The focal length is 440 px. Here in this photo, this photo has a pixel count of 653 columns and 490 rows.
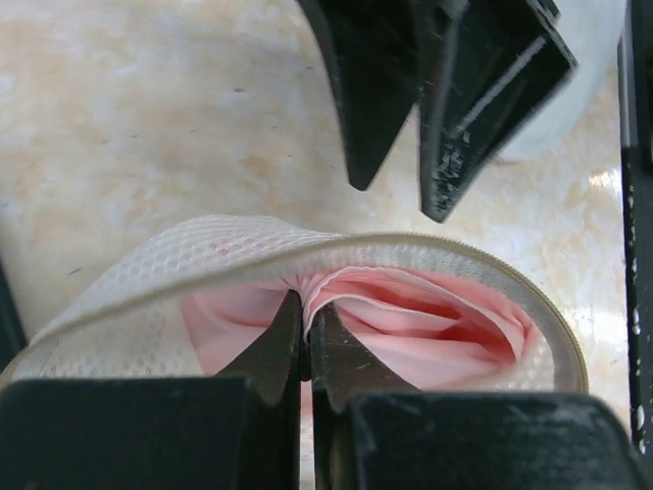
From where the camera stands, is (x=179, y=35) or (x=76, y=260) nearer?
(x=76, y=260)

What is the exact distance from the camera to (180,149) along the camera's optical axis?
27.8cm

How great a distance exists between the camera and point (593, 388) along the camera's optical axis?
0.970 feet

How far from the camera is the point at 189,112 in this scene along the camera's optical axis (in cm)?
28.7

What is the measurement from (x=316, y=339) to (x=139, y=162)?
21.7 centimetres

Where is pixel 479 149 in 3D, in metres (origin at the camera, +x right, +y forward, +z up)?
(0.063, 0.186, 0.040)

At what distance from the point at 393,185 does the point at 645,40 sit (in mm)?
286

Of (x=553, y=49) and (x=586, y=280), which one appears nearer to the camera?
(x=553, y=49)

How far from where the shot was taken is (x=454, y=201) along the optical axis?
18.9 centimetres

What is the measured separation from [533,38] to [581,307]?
0.707ft

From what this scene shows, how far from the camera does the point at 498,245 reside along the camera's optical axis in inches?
12.25

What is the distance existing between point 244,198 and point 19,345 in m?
0.14

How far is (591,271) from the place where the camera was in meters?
0.32

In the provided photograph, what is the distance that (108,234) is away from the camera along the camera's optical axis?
253mm

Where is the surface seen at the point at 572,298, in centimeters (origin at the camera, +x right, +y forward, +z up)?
(17.1, 31.2, -3.7)

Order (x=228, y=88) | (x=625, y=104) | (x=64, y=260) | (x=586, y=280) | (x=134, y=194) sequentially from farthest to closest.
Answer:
(x=625, y=104) → (x=586, y=280) → (x=228, y=88) → (x=134, y=194) → (x=64, y=260)

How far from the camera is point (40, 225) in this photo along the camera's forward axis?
245 millimetres
